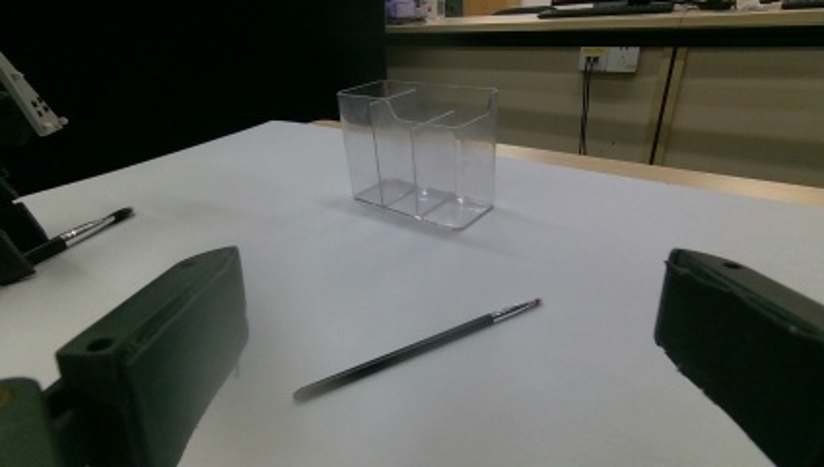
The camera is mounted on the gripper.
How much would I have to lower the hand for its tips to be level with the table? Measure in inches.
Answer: The tips are 4.1 inches up.
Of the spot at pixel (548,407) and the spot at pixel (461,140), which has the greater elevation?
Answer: The spot at pixel (461,140) is higher.
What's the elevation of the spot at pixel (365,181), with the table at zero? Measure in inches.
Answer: It's 0.9 inches up.
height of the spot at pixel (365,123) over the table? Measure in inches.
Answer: It's 3.1 inches up.
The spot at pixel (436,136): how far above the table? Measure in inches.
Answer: It's 3.0 inches up.
